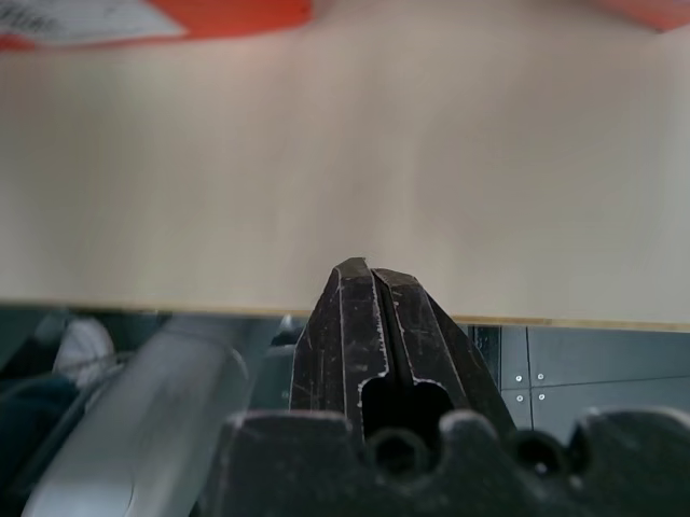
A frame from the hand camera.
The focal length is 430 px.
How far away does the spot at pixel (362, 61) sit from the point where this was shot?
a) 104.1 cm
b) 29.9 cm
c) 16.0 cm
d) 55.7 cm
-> c) 16.0 cm
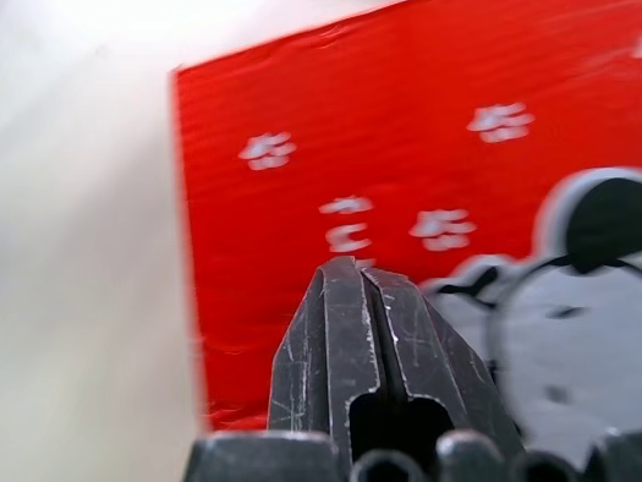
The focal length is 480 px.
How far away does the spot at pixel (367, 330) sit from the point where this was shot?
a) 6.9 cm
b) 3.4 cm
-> a) 6.9 cm
